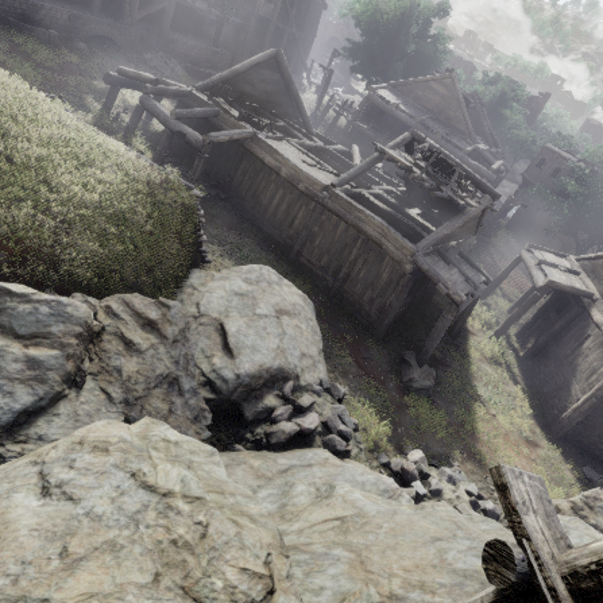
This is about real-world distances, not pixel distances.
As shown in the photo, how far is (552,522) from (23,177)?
1099 centimetres

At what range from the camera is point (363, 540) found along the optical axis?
6.48 meters

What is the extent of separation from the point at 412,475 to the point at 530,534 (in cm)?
930

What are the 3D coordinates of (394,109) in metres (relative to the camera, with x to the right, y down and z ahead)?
(7.05, -14.43, 31.74)

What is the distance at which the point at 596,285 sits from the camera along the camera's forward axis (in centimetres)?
1972

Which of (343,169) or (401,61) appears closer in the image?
(343,169)

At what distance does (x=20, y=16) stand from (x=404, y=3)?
3260 centimetres

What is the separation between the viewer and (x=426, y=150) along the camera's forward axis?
1874 cm

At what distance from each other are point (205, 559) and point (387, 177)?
934 inches

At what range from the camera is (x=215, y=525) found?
4971 millimetres

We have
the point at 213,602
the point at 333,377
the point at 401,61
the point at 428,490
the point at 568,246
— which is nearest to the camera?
the point at 213,602

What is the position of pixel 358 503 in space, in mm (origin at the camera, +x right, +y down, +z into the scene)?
(962, 3358, 7224)

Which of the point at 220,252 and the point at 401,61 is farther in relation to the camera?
the point at 401,61

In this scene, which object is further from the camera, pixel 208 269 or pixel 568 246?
pixel 568 246

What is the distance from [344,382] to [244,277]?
4.83m

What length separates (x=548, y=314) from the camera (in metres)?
22.0

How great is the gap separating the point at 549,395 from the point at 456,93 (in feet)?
77.0

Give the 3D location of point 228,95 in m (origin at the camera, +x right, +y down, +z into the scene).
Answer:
(-3.46, -9.97, 20.80)

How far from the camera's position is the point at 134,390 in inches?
341

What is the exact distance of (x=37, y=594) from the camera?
401cm

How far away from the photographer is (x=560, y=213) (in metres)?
31.9

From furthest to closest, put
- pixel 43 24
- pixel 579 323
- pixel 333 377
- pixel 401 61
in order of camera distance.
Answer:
pixel 401 61
pixel 43 24
pixel 579 323
pixel 333 377

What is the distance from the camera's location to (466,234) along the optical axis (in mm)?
20247
